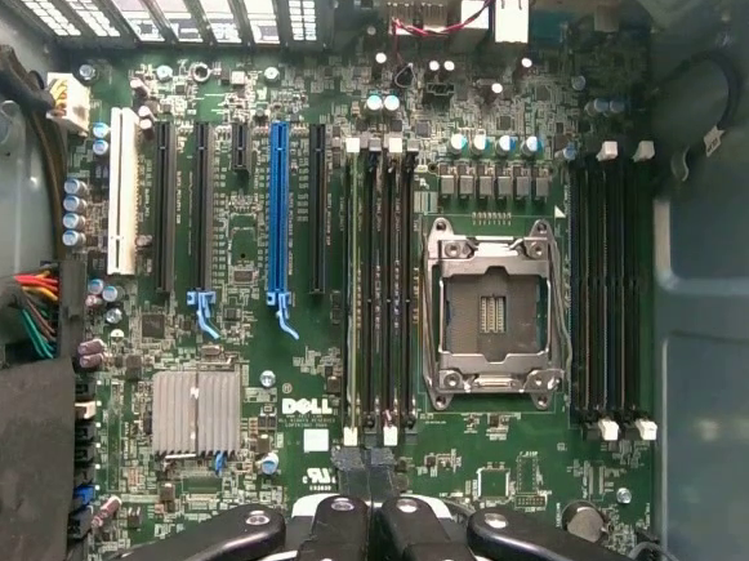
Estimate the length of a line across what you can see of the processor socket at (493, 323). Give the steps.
Physical size ≈ 8.4 cm
Opposite edges: (493, 236), (493, 392)
Size in pixels = 392 - 236 = 156 px
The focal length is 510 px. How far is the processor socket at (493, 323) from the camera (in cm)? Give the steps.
Distance from the camera = focal length * physical size / size in pixels = 510 * 8.4 / 156 = 27.5 cm
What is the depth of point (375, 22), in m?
0.276
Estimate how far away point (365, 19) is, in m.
0.275
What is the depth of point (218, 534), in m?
0.082
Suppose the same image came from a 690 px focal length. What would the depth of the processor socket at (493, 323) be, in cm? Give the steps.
Distance from the camera = focal length * physical size / size in pixels = 690 * 8.4 / 156 = 37.2 cm
